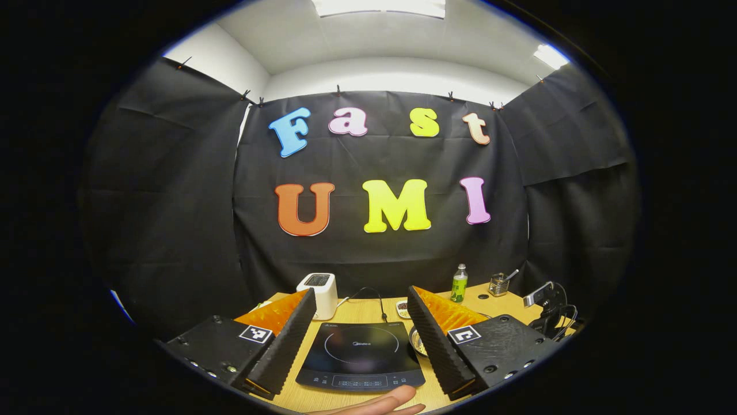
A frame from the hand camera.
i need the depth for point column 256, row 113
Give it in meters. 0.959 m
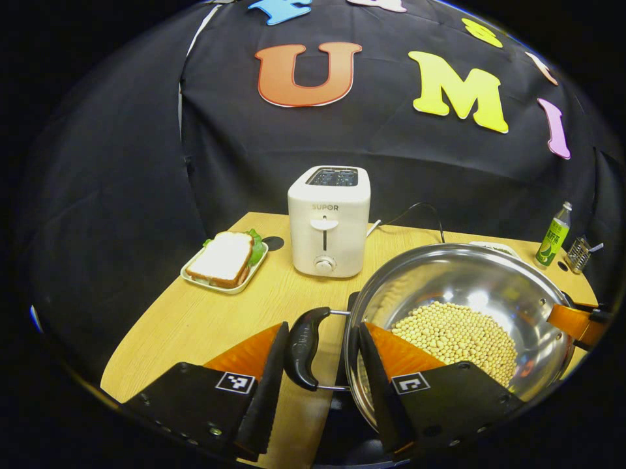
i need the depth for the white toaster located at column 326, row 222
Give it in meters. 0.274 m
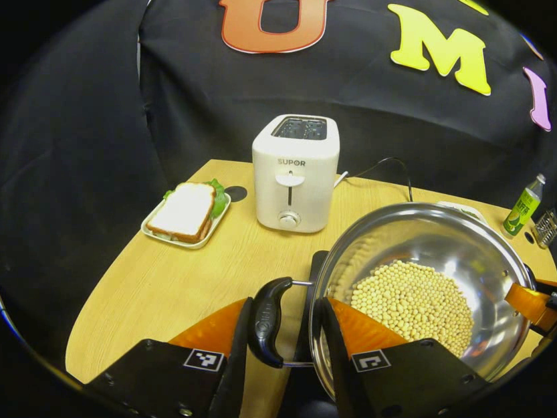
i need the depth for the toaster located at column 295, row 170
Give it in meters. 0.263 m
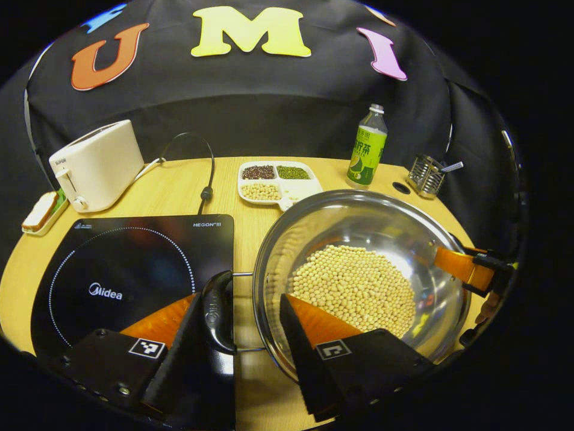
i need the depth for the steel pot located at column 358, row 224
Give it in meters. 0.235 m
